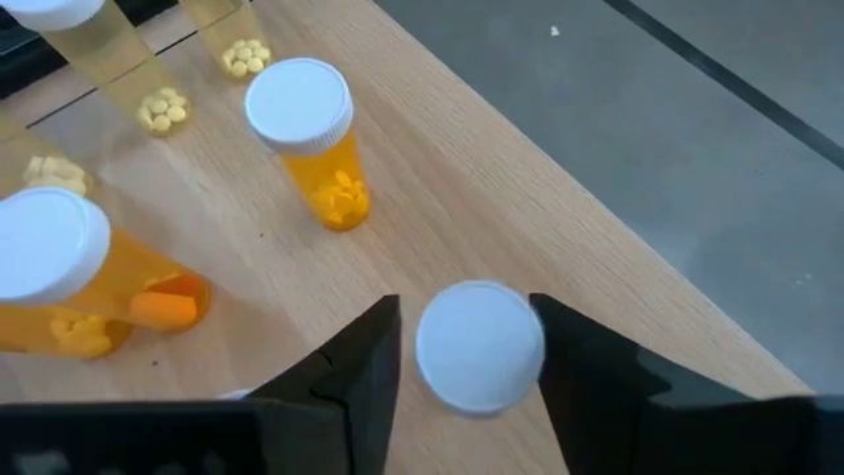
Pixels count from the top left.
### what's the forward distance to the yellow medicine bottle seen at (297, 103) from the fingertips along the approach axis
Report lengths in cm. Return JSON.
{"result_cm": 1.8}

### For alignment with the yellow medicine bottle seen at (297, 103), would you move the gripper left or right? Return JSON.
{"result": "left"}

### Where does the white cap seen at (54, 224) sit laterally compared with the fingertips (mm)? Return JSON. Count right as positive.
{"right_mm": -95}

